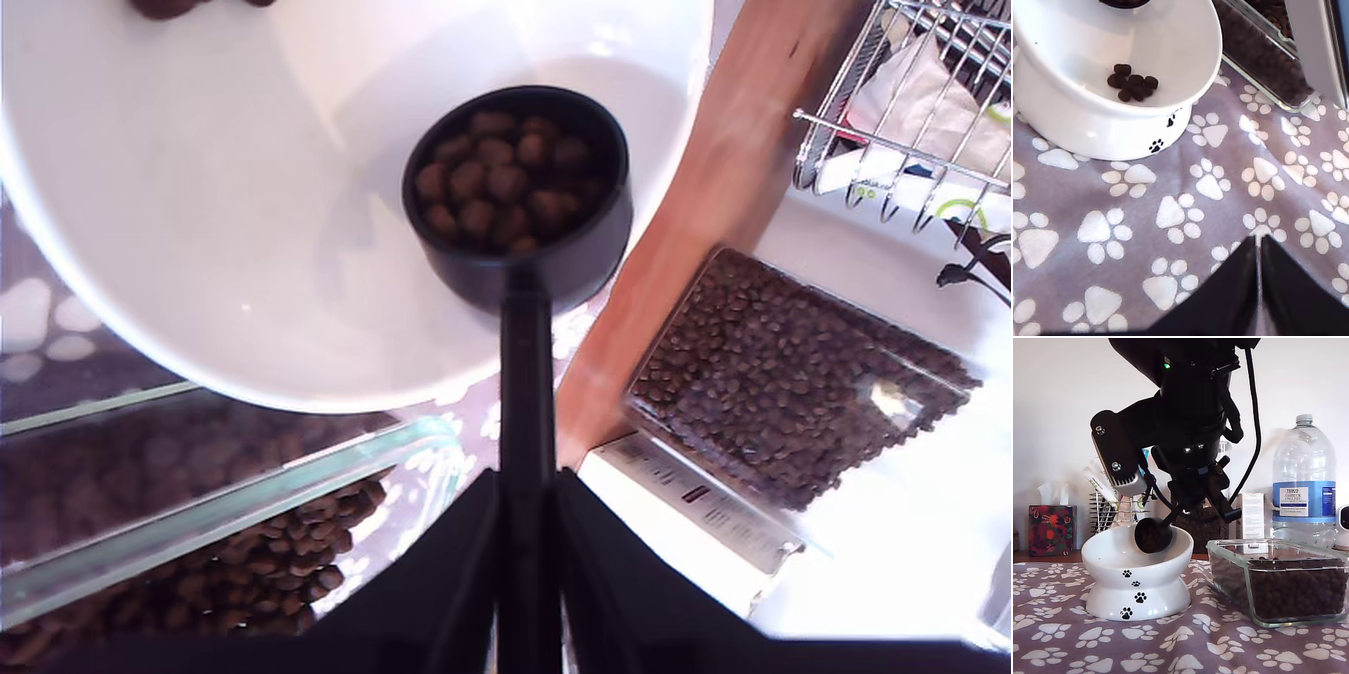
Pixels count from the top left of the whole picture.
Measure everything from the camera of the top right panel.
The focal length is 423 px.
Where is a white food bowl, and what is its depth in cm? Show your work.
Position in the image: (1060, 38)
Edges: (1018, 42), (1221, 42)
Size in pixels = 1221 - 1018 = 203 px
Real size ≈ 12.4 cm
Distance = focal length · real size / size in pixels = 423 · 12.4 / 203 = 25.8 cm
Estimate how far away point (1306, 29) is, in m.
0.157
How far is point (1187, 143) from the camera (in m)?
0.308
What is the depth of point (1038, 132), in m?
0.262
